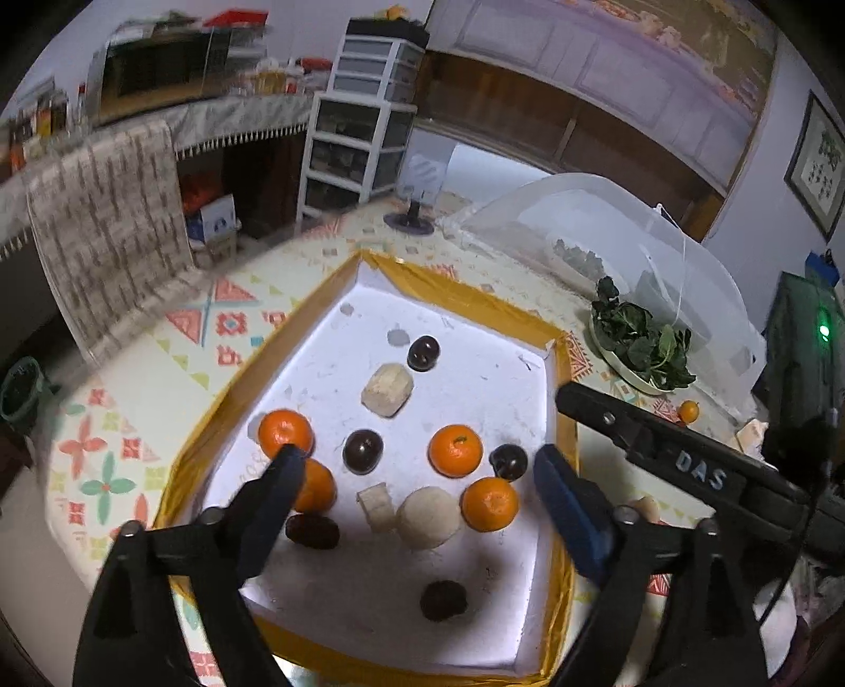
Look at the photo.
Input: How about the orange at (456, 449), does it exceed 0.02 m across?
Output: Yes.
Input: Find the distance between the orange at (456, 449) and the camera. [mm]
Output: 202 mm.
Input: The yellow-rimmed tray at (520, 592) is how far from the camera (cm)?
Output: 16.7 cm.
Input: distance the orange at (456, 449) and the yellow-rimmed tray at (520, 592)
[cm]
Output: 11.2 cm.
